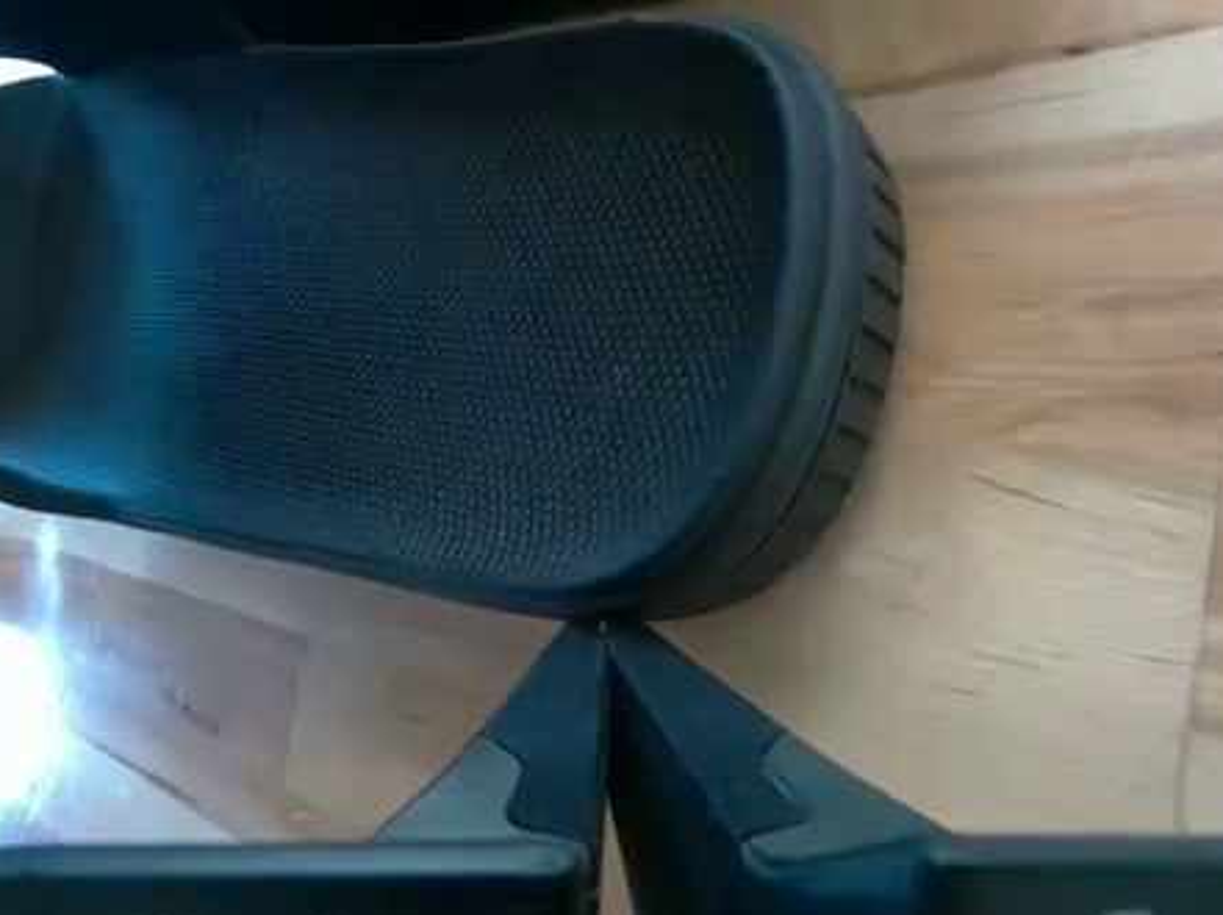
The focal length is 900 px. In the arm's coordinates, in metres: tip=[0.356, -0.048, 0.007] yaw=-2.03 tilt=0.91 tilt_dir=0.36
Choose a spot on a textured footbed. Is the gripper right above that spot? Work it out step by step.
Textured footbed: at (350, 292)
Where the gripper would land: (682, 658)
Offset right in the picture ≈ -0.042 m
Offset up in the picture ≈ 0.058 m
Picture right, in the arm's axes = (cos(yaw), sin(yaw)) = (cos(-2.03), sin(-2.03)) = (-0.443, -0.896)
Picture up, in the arm's axes = (-sin(yaw), cos(yaw)) = (0.896, -0.443)
Move = offset right * picture right + offset up * picture up = -0.042 * (-0.443, -0.896) + 0.058 * (0.896, -0.443) = (0.071, 0.012) m
Goal = tip + move = (0.356, -0.048) + (0.071, 0.012) = (0.427, -0.036) m
Distance to move = sqrt(0.071^2 + 0.012^2) = 0.072 m
Lined up (within 0.02 m)? 0.072 >= 0.02, so no
